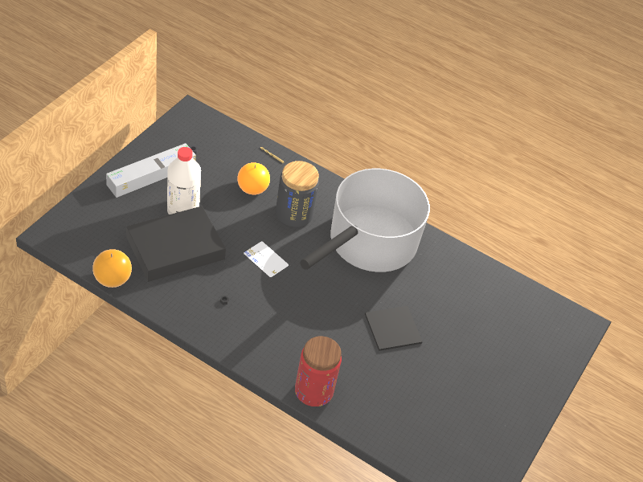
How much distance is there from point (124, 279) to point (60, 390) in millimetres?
767

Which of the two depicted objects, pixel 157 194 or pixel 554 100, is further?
pixel 554 100

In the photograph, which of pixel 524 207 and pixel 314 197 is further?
pixel 524 207

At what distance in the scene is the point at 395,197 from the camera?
2.327 m

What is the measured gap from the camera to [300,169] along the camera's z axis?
7.309 feet

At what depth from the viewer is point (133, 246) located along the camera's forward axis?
2.180 meters

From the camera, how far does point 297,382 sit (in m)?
1.977

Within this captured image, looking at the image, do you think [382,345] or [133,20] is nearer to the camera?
[382,345]

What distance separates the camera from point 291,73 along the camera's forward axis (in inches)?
145.21

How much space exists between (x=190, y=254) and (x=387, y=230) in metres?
0.444

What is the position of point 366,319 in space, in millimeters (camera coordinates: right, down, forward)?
(93, 160, 2150)

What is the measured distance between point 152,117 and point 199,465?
0.887 m

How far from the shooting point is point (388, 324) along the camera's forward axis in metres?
2.140

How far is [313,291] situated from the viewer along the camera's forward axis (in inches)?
85.91

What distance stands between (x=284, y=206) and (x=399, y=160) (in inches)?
50.30

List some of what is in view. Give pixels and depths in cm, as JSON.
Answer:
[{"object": "jar", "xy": [297, 194], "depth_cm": 220.8}, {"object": "box", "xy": [142, 172], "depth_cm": 229.4}]

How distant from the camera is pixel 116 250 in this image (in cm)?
210.7

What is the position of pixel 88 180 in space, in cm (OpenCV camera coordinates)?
(-51.3, -13.3, 230.9)
